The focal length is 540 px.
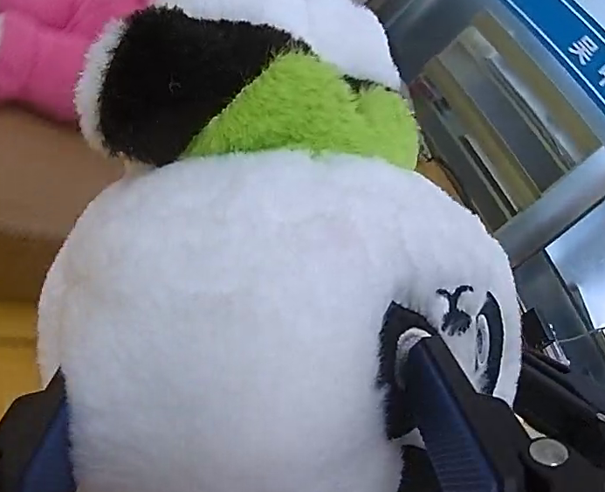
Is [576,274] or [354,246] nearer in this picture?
[354,246]

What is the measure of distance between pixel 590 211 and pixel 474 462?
0.950 metres

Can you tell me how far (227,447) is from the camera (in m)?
0.095

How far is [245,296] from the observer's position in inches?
3.85

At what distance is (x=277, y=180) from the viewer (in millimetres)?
108

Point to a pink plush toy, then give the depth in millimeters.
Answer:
(46, 31), 382 millimeters

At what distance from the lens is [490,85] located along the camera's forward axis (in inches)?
40.42

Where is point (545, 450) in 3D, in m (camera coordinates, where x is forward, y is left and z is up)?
(0.078, -0.040, -0.034)

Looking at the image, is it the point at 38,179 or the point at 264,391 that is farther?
the point at 38,179

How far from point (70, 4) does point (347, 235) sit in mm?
434

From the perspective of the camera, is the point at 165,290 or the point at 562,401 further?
the point at 562,401

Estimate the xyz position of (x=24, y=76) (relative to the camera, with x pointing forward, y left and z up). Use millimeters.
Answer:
(373, 223, 133)

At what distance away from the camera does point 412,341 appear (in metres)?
0.109

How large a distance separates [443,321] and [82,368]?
0.259ft

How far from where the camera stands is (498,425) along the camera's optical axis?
0.084 meters

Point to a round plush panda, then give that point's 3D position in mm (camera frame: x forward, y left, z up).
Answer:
[256, 381], at (95, 8, -25)

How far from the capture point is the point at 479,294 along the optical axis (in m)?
0.127

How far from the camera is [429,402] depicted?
9.8cm

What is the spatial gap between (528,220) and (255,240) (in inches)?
38.14
